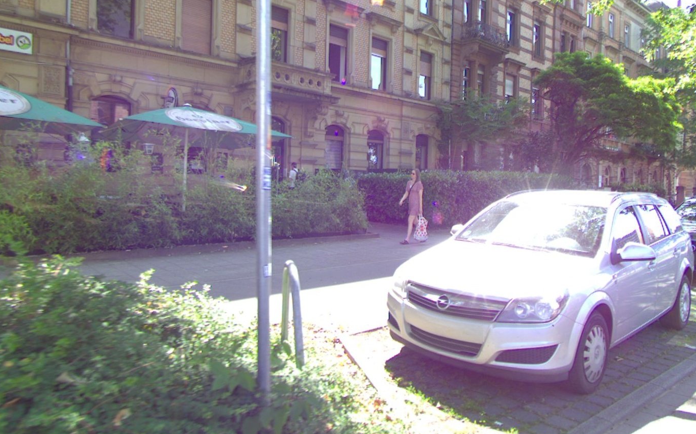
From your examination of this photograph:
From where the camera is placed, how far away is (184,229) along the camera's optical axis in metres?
9.35

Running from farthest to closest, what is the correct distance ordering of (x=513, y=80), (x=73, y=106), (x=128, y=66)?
(x=513, y=80) → (x=128, y=66) → (x=73, y=106)

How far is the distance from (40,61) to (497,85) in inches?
857

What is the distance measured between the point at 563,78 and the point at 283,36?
20.9 m

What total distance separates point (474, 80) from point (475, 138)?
366 cm

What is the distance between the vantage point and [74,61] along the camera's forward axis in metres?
13.0

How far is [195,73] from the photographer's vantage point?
15.5 metres

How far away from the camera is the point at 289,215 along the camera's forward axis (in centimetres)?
1104

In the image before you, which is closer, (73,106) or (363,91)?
(73,106)

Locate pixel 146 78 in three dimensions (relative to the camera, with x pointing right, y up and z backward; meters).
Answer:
(-5.92, 3.91, -14.40)

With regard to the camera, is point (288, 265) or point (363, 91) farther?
point (363, 91)

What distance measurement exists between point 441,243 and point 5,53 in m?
12.3

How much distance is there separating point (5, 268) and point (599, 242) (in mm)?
7613

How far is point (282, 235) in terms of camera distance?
10.9 m

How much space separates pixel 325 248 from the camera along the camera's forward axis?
10603 mm

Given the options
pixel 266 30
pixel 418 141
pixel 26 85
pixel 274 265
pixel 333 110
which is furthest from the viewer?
pixel 418 141

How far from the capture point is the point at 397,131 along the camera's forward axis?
2213cm

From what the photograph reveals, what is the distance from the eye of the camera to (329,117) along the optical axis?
19340 millimetres

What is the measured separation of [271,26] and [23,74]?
1301 cm

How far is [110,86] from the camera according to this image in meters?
13.8

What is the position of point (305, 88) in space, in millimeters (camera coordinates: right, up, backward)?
(-1436, 4239, -17056)

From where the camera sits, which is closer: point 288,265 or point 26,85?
point 288,265

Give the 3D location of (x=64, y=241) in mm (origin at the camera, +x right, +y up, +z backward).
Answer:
(-4528, -378, -7937)
